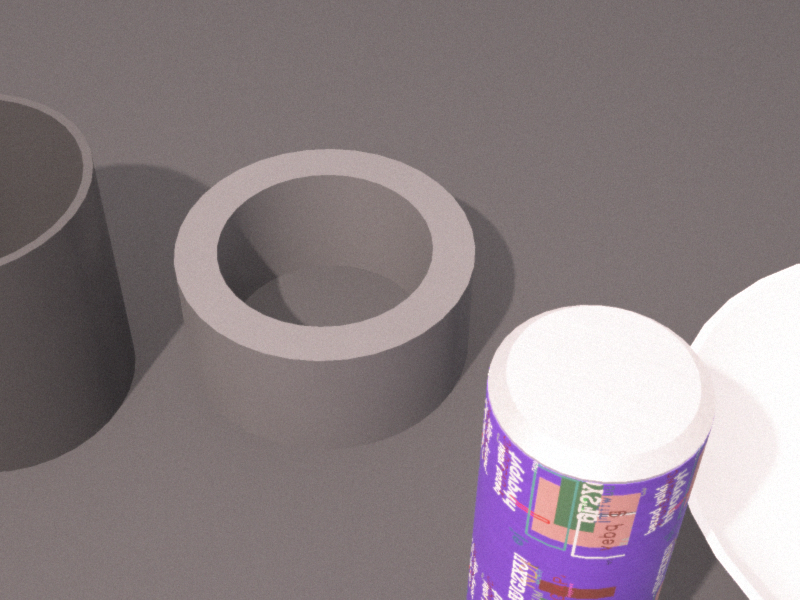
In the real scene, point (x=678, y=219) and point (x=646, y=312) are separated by 6 centimeters, point to point.
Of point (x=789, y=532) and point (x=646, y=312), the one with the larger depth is point (x=646, y=312).
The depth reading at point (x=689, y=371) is 29 centimeters.
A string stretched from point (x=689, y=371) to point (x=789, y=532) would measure 15 centimeters.
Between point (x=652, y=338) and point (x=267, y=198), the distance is 20 centimeters.
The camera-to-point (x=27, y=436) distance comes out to 42 centimeters.
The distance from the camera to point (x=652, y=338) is 30 centimeters.
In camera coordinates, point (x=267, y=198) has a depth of 47 centimeters.
